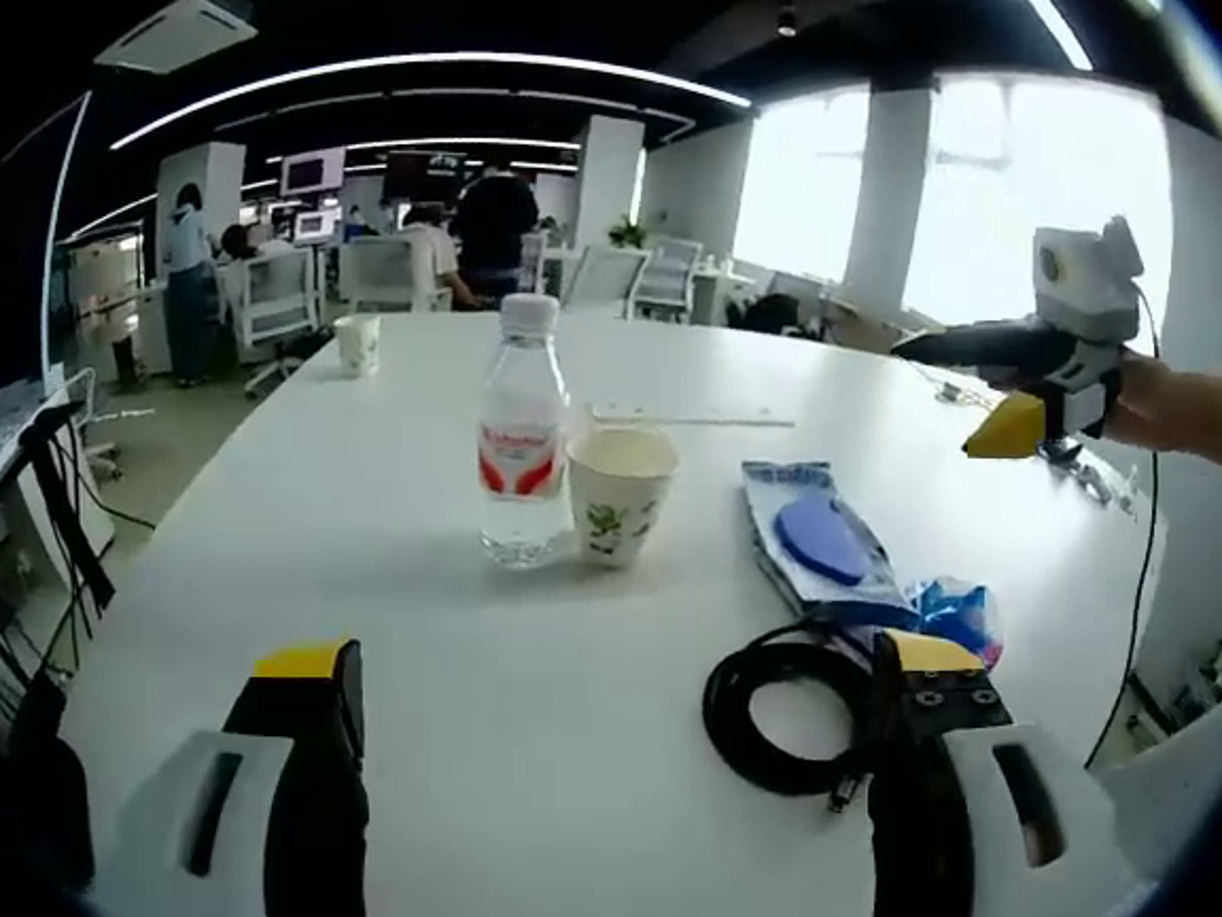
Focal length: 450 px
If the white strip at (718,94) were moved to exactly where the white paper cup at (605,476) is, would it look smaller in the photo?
no
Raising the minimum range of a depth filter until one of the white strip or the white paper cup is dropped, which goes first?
the white paper cup
